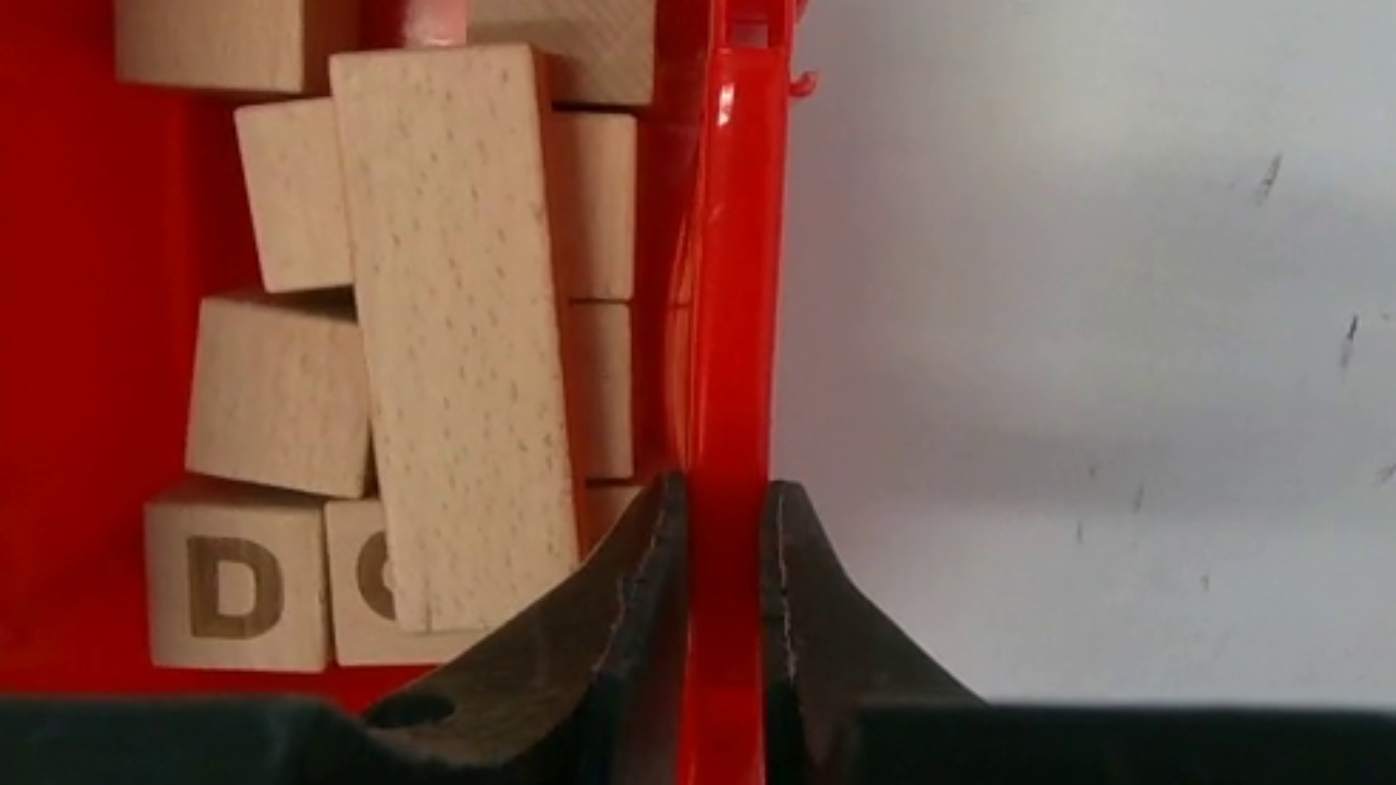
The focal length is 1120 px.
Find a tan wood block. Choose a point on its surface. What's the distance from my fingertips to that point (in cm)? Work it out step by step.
Where the fingertips would meet: at (727, 506), depth ~ 14.9 cm
Tan wood block: at (237, 564), depth ~ 17.8 cm
Ahead = object depth - fingertip depth = 17.8 - 14.9 = 2.9 cm
Right of the fingertips ~ -8.0 cm
Down from the fingertips ~ 1.3 cm
Straight-line distance = sqrt(ahead**2 + right**2 + down**2) = sqrt(2.9**2 + (-8.0)**2 + 1.3**2) = 8.6 cm
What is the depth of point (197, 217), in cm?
18.9
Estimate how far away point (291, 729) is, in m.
0.035
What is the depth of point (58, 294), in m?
0.165
